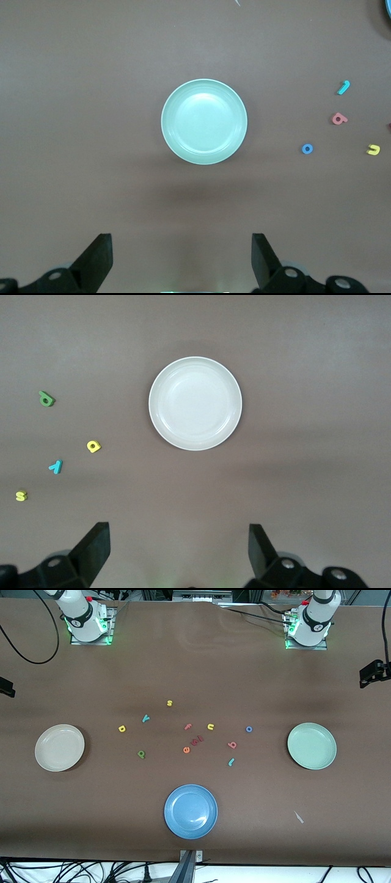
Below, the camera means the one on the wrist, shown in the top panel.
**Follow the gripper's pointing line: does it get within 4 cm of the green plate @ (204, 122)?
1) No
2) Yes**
1

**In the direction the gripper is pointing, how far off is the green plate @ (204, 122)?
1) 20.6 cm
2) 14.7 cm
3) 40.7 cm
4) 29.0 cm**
3

